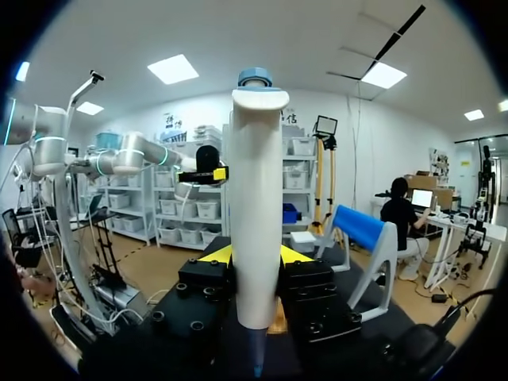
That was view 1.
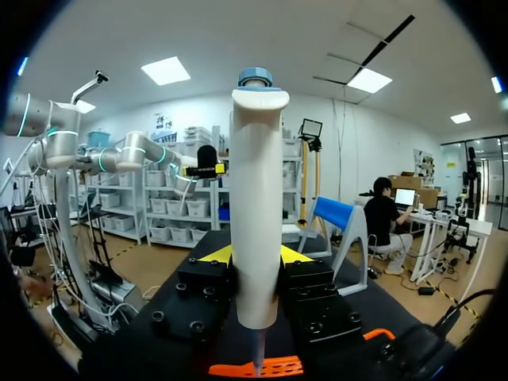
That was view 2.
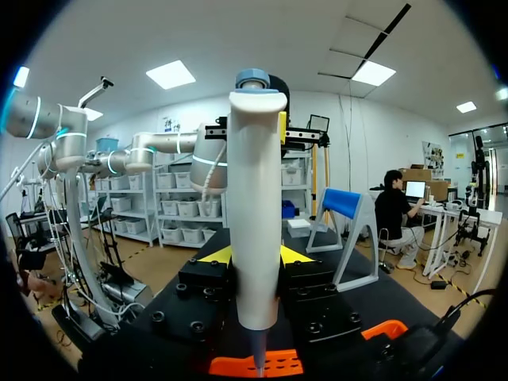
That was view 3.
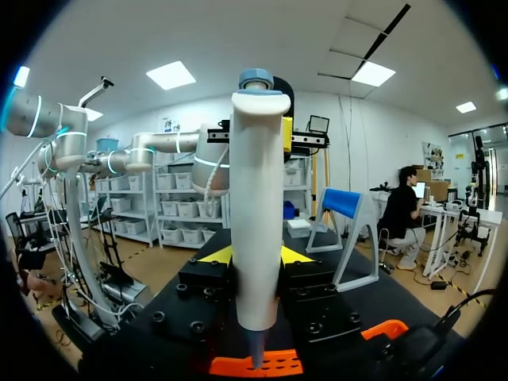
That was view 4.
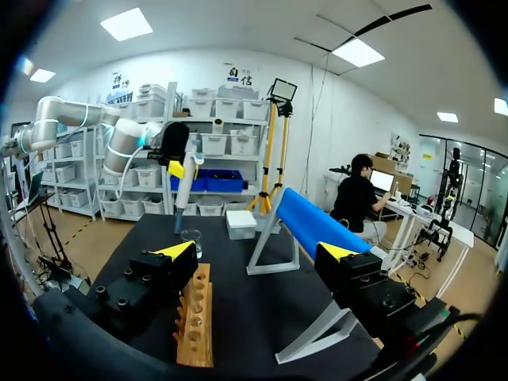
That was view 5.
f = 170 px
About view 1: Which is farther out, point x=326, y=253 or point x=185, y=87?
point x=185, y=87
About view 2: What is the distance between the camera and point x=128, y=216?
2.46 m
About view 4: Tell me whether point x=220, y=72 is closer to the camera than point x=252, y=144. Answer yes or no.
no
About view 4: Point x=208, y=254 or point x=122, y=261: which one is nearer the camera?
point x=208, y=254
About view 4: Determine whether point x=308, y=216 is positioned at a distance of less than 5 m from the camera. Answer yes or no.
yes
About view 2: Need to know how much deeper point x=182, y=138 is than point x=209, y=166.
2.12 m
